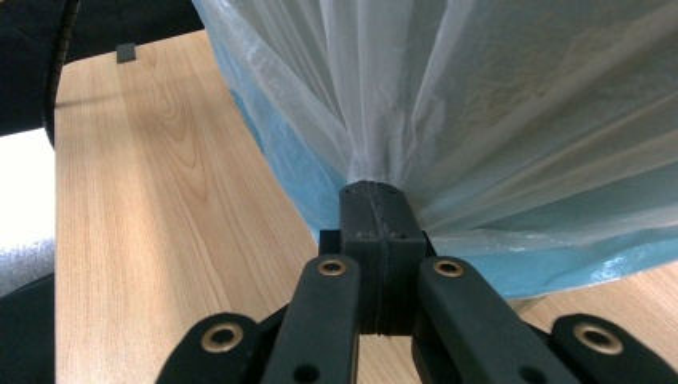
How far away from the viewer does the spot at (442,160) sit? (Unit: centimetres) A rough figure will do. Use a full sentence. The z-distance from the camera to the spot at (442,160) is 10 centimetres.
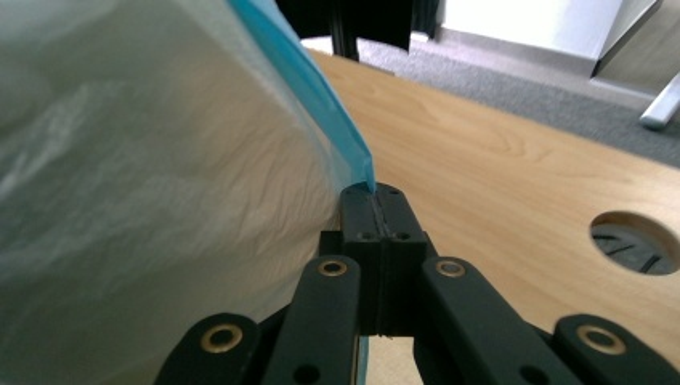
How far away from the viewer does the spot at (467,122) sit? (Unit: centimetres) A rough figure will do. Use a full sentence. The z-distance from the camera to the spot at (467,122) is 32 centimetres.
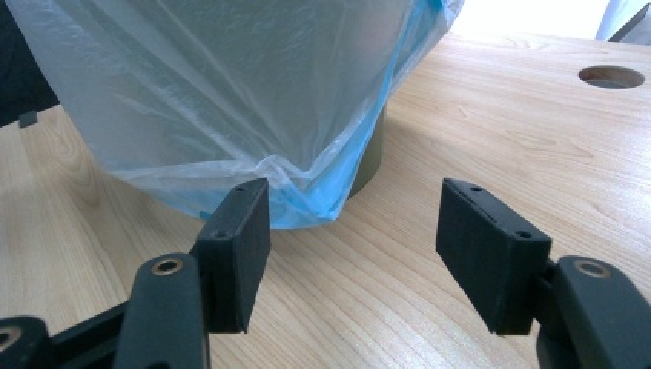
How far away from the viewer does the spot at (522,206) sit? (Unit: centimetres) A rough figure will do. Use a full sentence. The z-distance from the camera to the spot at (522,206) is 22 centimetres.
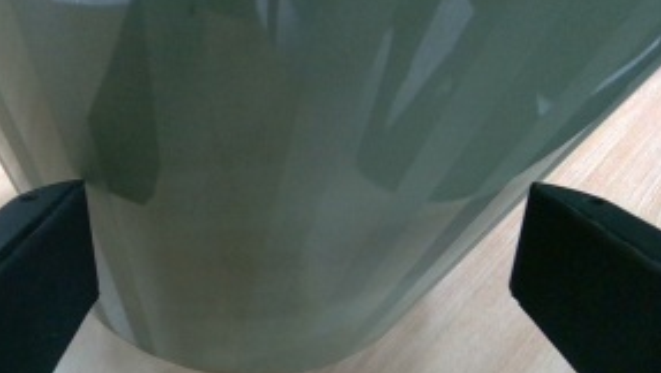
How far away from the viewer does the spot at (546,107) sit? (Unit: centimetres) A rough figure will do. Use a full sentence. The z-distance from the camera to the spot at (546,107) is 9 centimetres.
